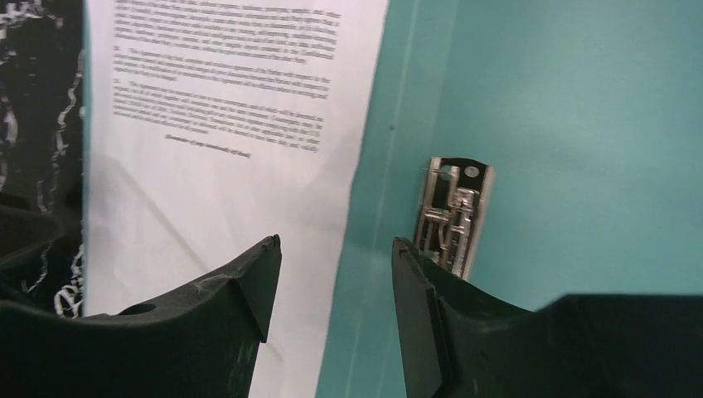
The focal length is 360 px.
Q: Which way is the metal clip lever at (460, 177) from the gripper, left or right?
A: Right
Q: How far forward must the end effector still travel before its fingertips draw even with the sheet at (230, 82) in centimetres?
A: 12.0 cm
Q: Relative to the hand, does the sheet at (230, 82) fall on the left or right?
A: Left
Q: Estimate the camera's range to the metal clip lever. [centimetres]
A: 18.9 cm
